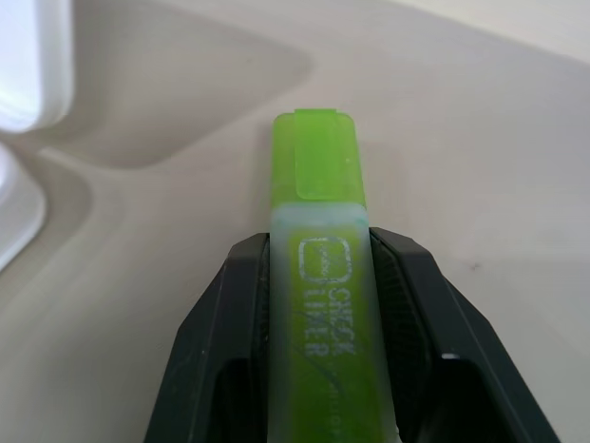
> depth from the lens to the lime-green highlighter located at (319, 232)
About 8.5 cm.
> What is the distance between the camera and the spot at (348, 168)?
About 9.7 cm.
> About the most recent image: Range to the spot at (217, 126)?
About 12.5 cm.
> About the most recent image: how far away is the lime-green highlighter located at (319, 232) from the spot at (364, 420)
About 3.8 cm.
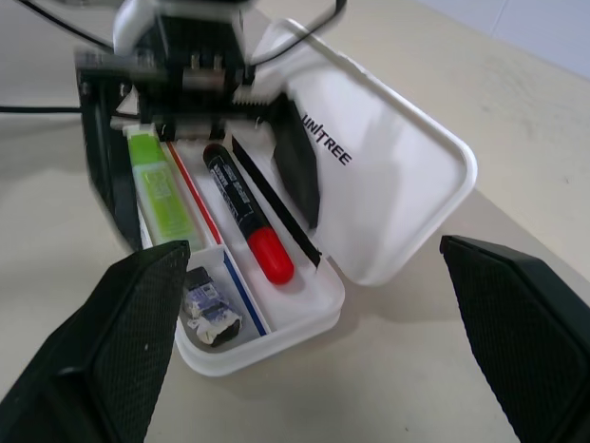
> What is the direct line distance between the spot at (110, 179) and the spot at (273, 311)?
About 10.6 cm.
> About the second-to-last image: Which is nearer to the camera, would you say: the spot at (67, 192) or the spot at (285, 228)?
The spot at (285, 228).
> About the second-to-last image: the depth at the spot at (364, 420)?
About 6.7 cm.
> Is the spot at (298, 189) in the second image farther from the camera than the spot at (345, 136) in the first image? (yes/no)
Yes.
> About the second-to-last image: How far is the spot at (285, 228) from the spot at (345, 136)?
About 3.4 cm.
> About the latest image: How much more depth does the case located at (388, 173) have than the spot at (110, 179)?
About 3.2 cm.
